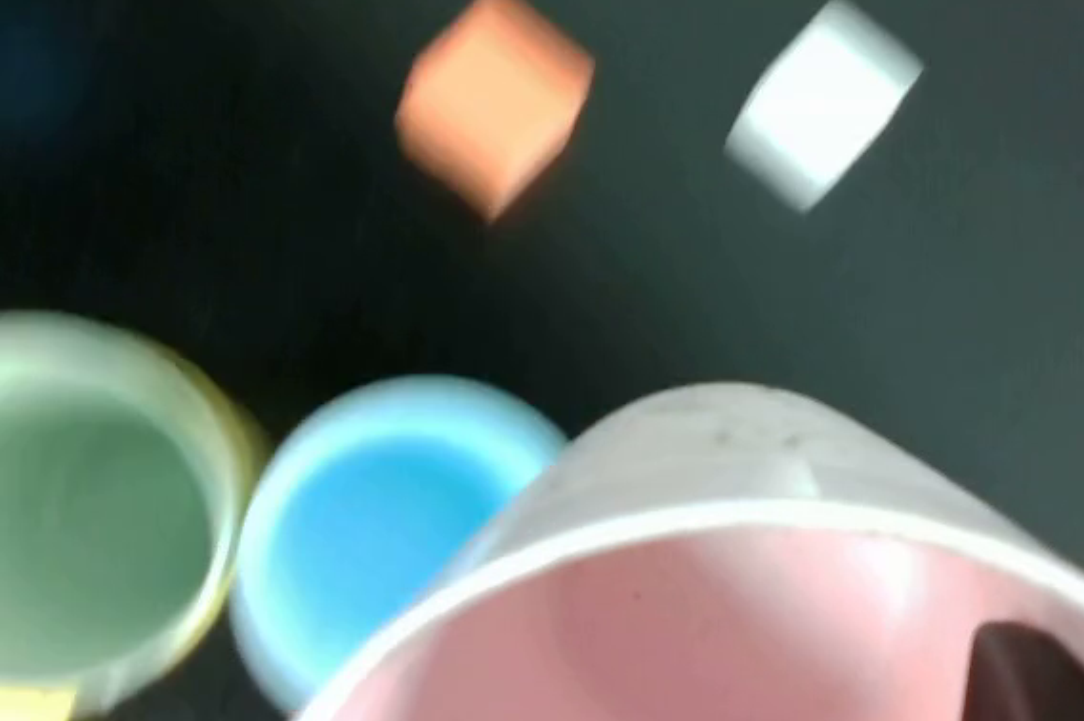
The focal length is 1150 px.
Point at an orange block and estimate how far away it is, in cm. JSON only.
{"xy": [493, 96], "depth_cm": 33.5}
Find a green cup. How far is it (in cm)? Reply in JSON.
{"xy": [128, 460], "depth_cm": 32.2}
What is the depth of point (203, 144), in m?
0.351
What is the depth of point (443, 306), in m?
0.354
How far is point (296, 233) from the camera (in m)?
0.352
